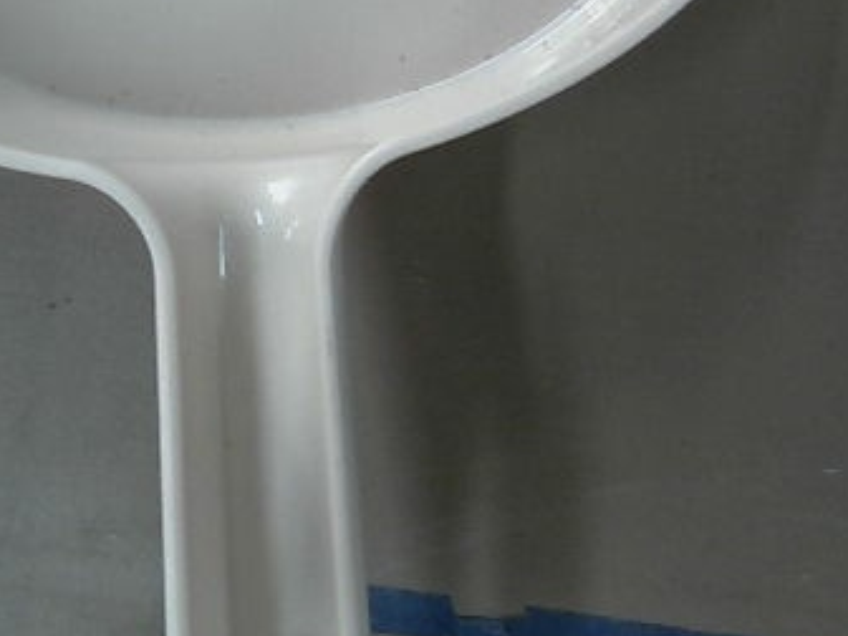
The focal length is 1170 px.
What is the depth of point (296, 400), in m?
0.181
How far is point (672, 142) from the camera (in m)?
0.249
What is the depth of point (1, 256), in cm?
25.2
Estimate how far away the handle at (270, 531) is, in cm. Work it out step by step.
Physical size ≈ 2.9 cm
Opposite edges: (164, 537), (355, 528)
Size in pixels = sqrt((355 - 164)^2 + (537 - 528)^2) = 191 px
Distance from the camera = focal length * physical size / size in pixels = 1170 * 2.9 / 191 = 17.8 cm
